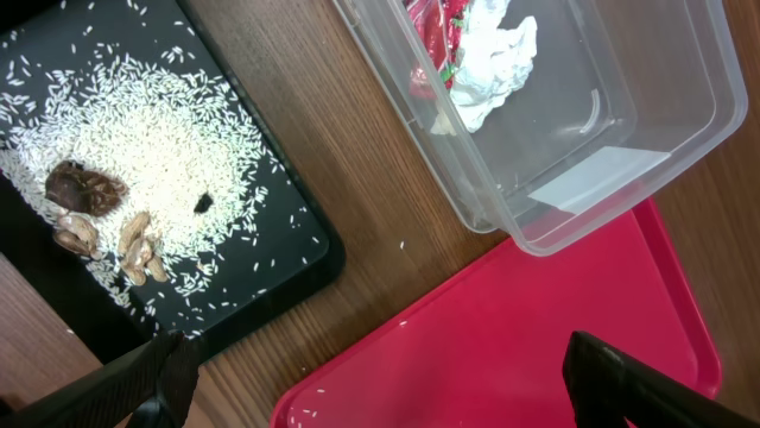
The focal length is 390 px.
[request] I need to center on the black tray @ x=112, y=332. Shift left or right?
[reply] Left.
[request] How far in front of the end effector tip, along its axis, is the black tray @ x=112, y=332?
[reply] Around 15.3 centimetres.
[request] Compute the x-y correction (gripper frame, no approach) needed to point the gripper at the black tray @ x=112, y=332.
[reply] Left: 20.7 centimetres, down: 13.8 centimetres.
